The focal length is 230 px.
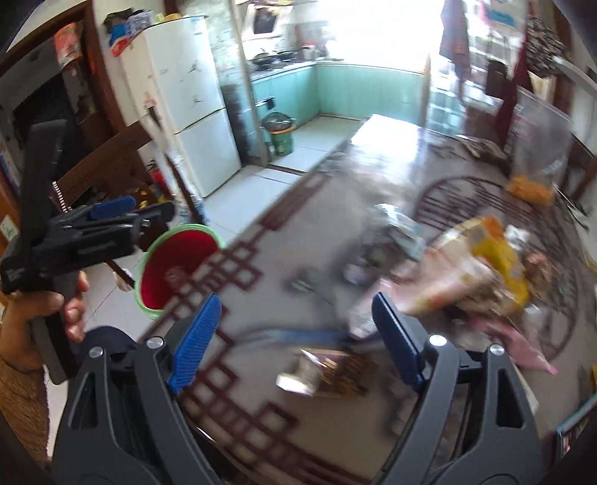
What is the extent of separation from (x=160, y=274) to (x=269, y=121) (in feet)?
5.906

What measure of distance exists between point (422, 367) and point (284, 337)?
8.30 inches

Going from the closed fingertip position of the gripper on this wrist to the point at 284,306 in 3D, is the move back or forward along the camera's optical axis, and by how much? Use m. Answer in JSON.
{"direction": "forward", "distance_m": 0.150}

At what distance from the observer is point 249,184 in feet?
5.932

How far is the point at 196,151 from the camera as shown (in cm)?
152.7

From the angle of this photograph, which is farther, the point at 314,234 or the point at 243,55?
the point at 243,55

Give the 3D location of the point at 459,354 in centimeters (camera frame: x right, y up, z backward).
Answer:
(6.0, -4.5, -6.0)

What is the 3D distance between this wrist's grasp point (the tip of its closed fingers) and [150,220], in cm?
12.3

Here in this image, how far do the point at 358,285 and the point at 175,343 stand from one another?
24.8 cm

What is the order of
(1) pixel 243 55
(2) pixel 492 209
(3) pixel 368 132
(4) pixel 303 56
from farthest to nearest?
(4) pixel 303 56
(1) pixel 243 55
(3) pixel 368 132
(2) pixel 492 209

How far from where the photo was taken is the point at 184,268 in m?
0.566

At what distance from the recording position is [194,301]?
295mm

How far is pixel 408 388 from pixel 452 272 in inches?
5.32

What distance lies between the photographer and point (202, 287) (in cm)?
31.2

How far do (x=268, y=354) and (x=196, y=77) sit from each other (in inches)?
67.80

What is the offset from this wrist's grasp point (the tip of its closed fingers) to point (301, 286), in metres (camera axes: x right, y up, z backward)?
(0.005, -0.032, -0.168)

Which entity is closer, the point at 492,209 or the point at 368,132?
the point at 492,209

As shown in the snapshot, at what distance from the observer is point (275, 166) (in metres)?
1.947

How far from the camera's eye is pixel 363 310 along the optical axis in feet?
0.603

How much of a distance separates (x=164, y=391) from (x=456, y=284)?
22.9 cm

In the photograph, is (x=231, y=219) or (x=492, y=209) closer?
(x=492, y=209)

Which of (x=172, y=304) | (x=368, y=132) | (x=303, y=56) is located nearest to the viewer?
(x=172, y=304)

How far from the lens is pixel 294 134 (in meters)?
2.416

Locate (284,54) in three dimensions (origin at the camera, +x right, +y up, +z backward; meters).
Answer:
(-0.149, 2.027, -2.015)

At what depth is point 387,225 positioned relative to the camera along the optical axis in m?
0.311

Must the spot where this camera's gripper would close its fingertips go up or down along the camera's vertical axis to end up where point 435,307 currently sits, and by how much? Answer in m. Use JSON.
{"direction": "down", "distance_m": 0.031}

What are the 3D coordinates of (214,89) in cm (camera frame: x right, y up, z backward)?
(-62.1, 108.5, -140.1)
